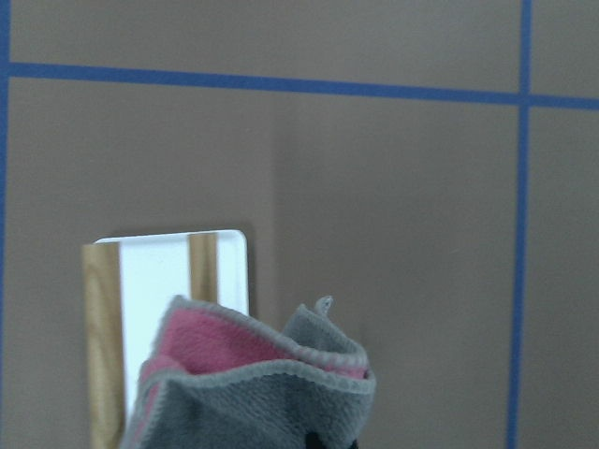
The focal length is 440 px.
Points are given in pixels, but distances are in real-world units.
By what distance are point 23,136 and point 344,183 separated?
23.0 centimetres

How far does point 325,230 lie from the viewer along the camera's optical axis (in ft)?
1.11

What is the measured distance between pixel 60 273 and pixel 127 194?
7.1 centimetres

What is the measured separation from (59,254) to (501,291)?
34.4 centimetres

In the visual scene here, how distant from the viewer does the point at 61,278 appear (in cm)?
30.2

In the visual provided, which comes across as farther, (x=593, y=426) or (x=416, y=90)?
(x=593, y=426)

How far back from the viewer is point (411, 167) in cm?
35.0

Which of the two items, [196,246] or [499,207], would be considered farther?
[499,207]

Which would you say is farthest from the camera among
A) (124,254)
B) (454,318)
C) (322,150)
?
(454,318)

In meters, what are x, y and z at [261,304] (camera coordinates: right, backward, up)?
(-0.029, -0.328, -0.058)

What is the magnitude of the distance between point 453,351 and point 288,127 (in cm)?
22.5

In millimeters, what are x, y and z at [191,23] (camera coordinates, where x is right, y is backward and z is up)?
(-79, -317, 148)

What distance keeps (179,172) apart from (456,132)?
0.22 meters

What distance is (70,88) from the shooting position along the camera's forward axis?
30.2 cm

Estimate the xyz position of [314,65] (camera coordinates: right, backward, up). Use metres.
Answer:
(0.011, -0.334, 0.125)

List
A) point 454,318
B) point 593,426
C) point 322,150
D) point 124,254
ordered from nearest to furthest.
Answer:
point 124,254
point 322,150
point 454,318
point 593,426

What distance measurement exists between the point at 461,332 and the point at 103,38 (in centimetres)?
35.4

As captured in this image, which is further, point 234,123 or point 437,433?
point 437,433

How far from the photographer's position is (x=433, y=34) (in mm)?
353

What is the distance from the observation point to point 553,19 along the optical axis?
37.4 cm

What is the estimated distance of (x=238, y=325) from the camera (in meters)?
0.17

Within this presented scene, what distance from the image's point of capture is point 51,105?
0.983 feet

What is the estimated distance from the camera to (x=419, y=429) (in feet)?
1.16
